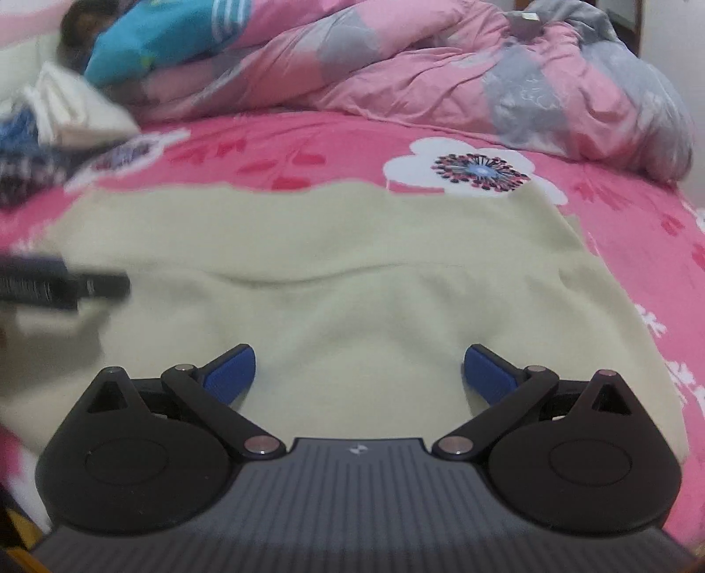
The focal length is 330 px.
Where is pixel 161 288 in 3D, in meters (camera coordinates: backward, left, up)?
(-0.174, 0.120, -0.010)

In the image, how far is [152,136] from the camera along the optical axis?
531 millimetres

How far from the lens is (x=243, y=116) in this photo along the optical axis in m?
0.59

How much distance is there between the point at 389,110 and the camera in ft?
1.83

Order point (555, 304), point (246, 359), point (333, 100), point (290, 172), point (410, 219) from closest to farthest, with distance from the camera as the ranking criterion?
point (246, 359), point (555, 304), point (410, 219), point (290, 172), point (333, 100)

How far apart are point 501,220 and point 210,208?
0.703 ft

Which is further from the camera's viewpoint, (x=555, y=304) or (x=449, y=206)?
(x=449, y=206)

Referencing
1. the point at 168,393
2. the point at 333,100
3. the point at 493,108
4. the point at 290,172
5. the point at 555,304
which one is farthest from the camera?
the point at 333,100

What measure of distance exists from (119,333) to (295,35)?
2.078 feet

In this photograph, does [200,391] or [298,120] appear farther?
[298,120]

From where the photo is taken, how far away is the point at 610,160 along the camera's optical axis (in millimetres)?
483

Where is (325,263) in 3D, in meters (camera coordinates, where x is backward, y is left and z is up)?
(-0.185, 0.019, 0.005)

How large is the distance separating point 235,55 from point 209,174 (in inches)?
14.28

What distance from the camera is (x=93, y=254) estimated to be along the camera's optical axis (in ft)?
0.62

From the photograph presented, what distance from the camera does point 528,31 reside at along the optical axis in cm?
57.2

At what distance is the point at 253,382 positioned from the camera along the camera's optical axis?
140 millimetres

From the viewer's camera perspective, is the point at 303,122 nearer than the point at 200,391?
No

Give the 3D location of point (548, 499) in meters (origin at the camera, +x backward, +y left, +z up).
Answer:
(-0.037, -0.031, -0.037)

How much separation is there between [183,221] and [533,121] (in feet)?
1.80

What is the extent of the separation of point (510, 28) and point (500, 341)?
85.3 centimetres

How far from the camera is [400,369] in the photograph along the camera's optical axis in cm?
14.6

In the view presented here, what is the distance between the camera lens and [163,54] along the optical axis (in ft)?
1.56

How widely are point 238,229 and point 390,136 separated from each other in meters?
0.36
